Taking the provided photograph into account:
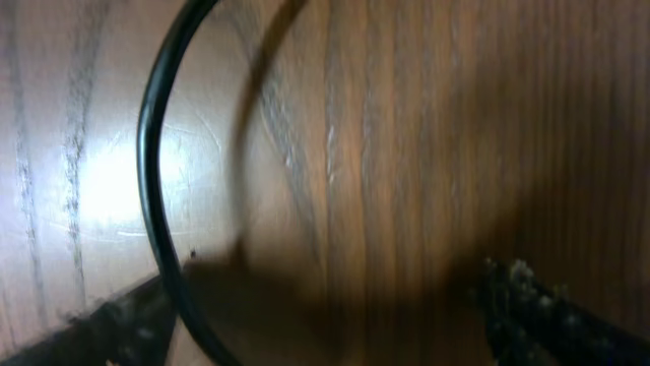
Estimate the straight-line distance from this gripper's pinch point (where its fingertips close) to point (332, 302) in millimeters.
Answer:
6

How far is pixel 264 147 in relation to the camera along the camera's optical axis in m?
0.094

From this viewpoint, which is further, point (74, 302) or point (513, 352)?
point (74, 302)

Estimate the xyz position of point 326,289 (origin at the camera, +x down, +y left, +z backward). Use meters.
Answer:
(0.032, -0.001, -0.099)

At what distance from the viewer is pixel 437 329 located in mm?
99

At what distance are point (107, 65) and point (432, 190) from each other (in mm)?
98

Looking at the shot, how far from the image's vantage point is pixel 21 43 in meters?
0.092

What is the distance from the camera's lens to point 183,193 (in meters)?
0.096

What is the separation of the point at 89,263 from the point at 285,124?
0.243ft

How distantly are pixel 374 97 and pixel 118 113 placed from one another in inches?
2.86

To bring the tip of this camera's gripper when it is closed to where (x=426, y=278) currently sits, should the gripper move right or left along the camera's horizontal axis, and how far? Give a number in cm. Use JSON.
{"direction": "right", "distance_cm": 3.1}

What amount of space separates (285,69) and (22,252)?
98 millimetres

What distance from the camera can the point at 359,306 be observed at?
0.099m

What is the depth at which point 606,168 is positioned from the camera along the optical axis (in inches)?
3.59

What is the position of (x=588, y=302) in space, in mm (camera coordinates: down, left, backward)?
(36, -79, -97)

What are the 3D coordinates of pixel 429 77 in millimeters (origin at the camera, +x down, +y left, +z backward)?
(-28, -29, -90)

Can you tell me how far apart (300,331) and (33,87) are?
105 millimetres

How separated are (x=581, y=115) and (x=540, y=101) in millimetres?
12

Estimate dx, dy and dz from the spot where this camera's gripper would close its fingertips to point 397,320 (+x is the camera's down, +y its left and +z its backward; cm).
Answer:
(0.7, -2.3, -0.5)

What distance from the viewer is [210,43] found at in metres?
0.090

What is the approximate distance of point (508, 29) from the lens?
0.286 ft

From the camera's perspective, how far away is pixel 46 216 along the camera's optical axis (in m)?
0.099
